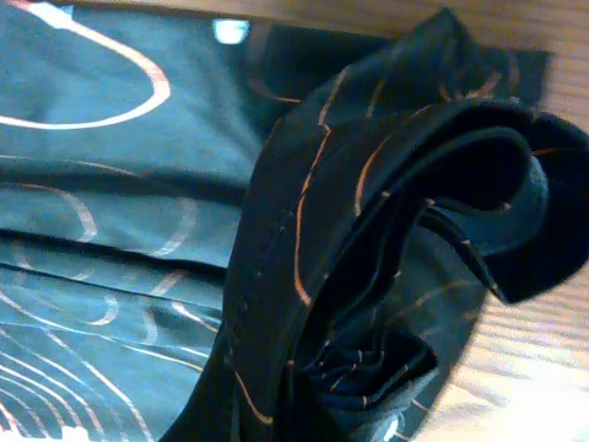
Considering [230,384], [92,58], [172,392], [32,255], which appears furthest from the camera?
[172,392]

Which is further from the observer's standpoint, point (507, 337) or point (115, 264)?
point (507, 337)

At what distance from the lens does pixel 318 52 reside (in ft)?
0.477

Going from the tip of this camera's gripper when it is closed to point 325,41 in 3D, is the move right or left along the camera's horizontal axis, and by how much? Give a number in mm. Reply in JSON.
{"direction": "right", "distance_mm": 21}

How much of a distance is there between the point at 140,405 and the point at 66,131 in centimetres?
13.4

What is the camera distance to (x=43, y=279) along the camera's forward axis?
158 millimetres

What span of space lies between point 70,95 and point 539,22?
0.568ft

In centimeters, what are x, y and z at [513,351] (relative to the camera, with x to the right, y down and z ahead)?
(10.5, 6.3, 20.3)

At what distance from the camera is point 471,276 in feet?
0.610

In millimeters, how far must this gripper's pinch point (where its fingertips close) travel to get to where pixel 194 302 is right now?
84

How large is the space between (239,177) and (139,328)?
8.3cm

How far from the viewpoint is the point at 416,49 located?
14.7cm

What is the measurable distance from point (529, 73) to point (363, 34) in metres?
0.065

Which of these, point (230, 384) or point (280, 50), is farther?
point (280, 50)

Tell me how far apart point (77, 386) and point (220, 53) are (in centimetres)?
16.5

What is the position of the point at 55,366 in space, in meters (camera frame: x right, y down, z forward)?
(-0.112, 0.069, 0.176)

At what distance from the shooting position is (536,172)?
135 mm

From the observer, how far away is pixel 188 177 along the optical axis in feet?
0.507

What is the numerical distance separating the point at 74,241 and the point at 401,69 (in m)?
0.145

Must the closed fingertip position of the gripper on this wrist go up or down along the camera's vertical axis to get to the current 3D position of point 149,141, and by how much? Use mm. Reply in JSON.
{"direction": "up", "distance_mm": 65}

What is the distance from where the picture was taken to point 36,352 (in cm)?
17.2

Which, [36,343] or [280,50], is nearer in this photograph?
[280,50]

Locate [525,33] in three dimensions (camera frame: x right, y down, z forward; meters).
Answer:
(0.084, -0.068, 0.154)

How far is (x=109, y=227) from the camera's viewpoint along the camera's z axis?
156 mm

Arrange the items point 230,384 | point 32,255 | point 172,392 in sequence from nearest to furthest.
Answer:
point 230,384
point 32,255
point 172,392

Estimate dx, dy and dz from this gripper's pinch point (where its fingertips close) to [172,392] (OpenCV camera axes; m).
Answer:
(-0.049, 0.049, 0.094)

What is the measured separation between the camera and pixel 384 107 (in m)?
0.152
